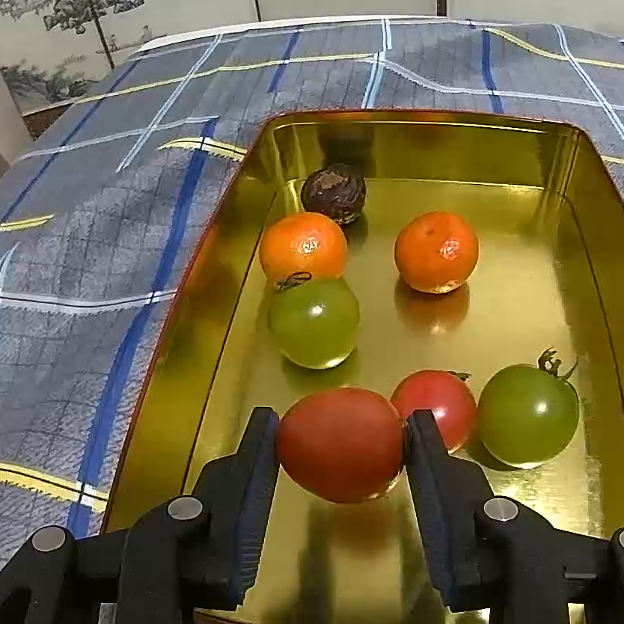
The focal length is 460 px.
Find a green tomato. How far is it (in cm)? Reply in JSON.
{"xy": [310, 316], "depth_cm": 17.1}
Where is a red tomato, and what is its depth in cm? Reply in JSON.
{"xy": [435, 390], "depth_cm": 14.9}
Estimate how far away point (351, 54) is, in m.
0.408
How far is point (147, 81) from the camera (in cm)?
43.2
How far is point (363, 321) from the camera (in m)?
0.205
